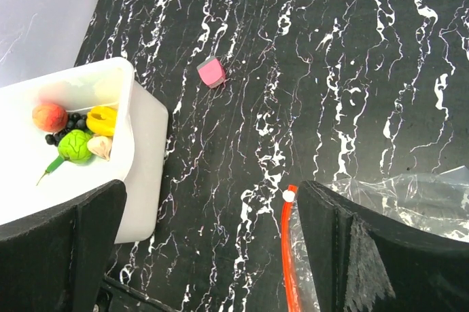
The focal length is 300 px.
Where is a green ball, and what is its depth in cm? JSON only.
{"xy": [75, 152], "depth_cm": 59.9}
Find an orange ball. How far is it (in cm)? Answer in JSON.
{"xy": [49, 113], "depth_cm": 60.3}
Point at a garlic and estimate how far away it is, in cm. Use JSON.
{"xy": [99, 145], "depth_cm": 58.7}
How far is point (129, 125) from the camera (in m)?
0.44
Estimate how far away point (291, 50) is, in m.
0.51
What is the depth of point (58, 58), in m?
0.78
